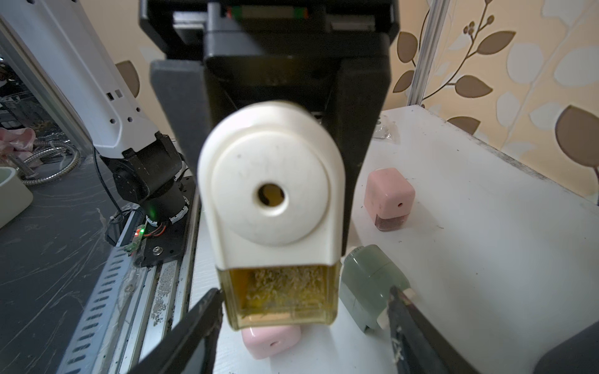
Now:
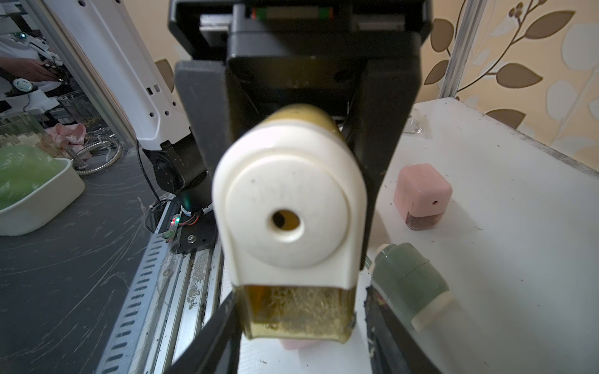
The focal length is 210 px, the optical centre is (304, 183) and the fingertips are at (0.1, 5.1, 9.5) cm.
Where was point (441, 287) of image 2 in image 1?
[403, 285]
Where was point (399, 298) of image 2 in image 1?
[365, 298]
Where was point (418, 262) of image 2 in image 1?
[383, 262]
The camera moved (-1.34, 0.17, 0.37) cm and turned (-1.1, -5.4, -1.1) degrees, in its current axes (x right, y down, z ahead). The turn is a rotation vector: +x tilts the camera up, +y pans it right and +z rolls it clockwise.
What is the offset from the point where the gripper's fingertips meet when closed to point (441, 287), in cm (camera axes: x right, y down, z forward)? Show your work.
Match in image 1: (403, 285)
Lens distortion: small
With the camera's turn undone = (403, 285) rotated by (1.1, 5.4, 1.1) degrees = (425, 287)
Parallax in x = 425 - 441 = -16 px
Pixels from centre = 425 - 304 = 121 px
Depth = (focal length * move right - pixels from centre * move ahead) / parallax = (210 * (-1.34) - 121 * 0.37) / (-16) = (-281.4 - 44.77) / (-16) = -326.17 / (-16) = 20.4 cm
Right of the camera ≈ 13.3 cm
Down from the camera ≈ 9.5 cm
From the fingertips = (right, down, depth) - fingertips = (13.3, 9.5, 20.4) - (0.1, 5.1, 9.5) = (13.2, 4.4, 10.9) cm
Between the fingers? no
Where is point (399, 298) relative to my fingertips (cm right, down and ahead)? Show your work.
Match in image 1: (365, 298)
Lens distortion: small
With the camera's turn undone = (365, 298) rotated by (1.1, 5.4, 1.1) degrees = (384, 298)
Parallax in x = 384 - 399 = -15 px
Pixels from centre = 384 - 304 = 80 px
Depth = (focal length * move right - pixels from centre * move ahead) / parallax = (210 * (-1.34) - 80 * 0.37) / (-15) = (-281.4 - 29.6) / (-15) = -311 / (-15) = 20.7 cm
Right of the camera ≈ 9.3 cm
Down from the camera ≈ 10.5 cm
From the fingertips = (right, down, depth) - fingertips = (9.3, 10.5, 20.7) - (0.1, 5.1, 9.5) = (9.2, 5.4, 11.2) cm
Between the fingers? no
